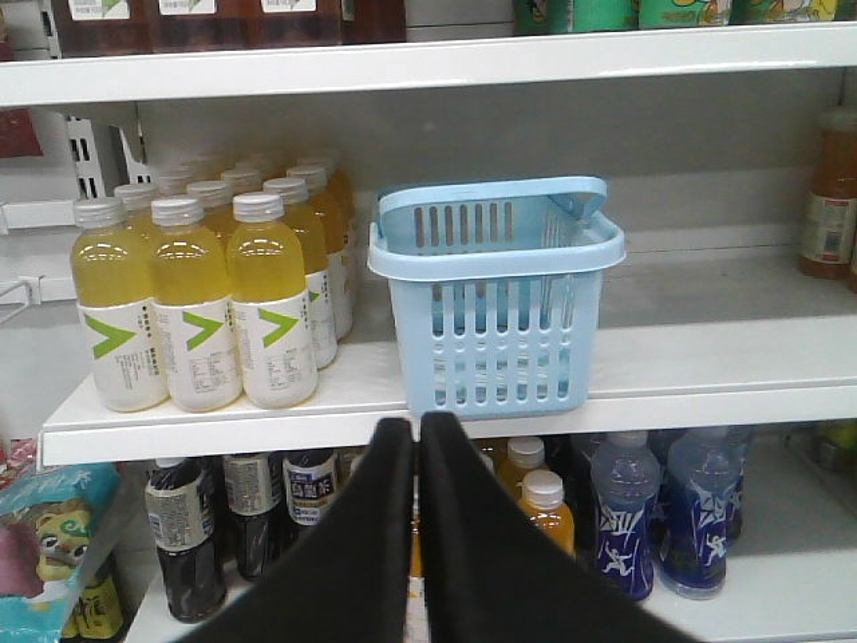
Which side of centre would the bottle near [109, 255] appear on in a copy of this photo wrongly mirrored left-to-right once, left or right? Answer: right
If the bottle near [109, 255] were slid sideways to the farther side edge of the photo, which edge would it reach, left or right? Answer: right
